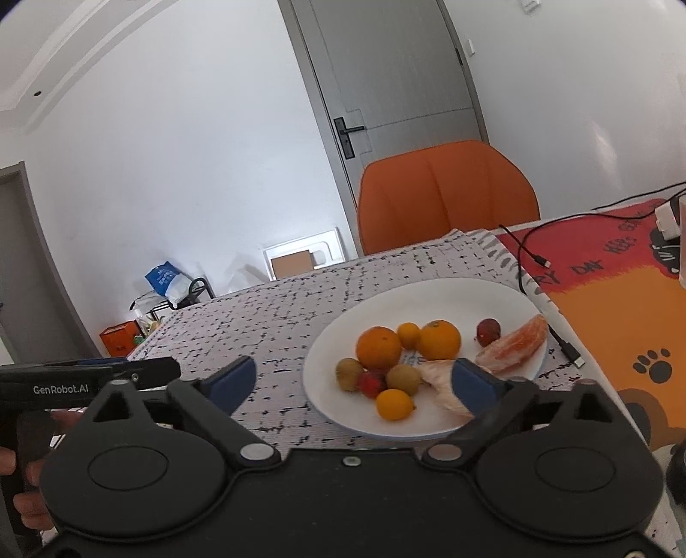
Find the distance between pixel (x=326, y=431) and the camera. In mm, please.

239 mm

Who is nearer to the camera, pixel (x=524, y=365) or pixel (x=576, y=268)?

pixel (x=524, y=365)

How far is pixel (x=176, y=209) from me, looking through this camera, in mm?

1804 mm

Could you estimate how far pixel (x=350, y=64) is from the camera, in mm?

1428 mm

